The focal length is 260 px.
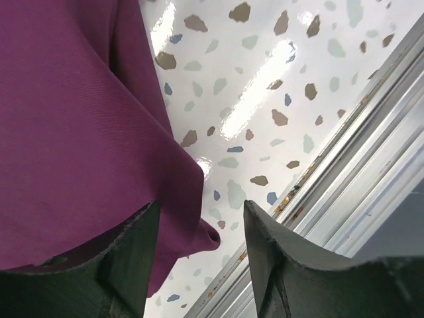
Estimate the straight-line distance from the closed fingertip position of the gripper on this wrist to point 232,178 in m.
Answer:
0.12

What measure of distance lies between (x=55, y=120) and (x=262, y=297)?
15.4 cm

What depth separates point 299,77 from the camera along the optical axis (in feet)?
0.81

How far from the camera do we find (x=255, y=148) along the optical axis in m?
0.26

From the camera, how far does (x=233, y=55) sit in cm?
23.4

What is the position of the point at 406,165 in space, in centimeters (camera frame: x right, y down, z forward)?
(21.3, 0.5, 28.7)

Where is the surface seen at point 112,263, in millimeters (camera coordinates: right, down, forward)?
(-30, 30, 75)

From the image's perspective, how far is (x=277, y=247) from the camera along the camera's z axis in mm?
81

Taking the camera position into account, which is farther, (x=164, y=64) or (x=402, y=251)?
(x=402, y=251)

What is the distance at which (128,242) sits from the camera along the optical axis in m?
0.09

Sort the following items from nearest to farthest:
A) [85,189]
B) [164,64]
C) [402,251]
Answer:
[85,189], [164,64], [402,251]

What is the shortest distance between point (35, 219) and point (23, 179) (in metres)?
0.03

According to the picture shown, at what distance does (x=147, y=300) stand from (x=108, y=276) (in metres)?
0.27

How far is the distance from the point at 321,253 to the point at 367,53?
0.25 metres

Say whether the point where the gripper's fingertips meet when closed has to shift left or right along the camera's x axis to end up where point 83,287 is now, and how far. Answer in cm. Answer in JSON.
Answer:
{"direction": "left", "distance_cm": 2.2}

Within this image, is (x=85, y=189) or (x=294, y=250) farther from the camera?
(x=85, y=189)

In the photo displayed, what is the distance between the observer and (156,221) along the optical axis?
13.7 cm

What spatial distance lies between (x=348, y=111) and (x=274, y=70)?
90 mm

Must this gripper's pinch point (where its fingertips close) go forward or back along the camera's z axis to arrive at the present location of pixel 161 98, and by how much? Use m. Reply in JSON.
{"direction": "forward", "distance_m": 0.070}

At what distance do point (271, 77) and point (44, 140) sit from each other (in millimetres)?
193

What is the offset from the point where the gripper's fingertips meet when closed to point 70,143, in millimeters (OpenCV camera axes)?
(-87, -36, 19)

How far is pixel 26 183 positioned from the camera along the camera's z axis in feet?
0.59

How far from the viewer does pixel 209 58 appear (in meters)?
0.23

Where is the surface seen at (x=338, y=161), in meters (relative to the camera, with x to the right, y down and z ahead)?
(0.133, 0.000, 0.278)

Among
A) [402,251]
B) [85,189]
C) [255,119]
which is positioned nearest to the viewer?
[85,189]

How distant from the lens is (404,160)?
0.28 meters
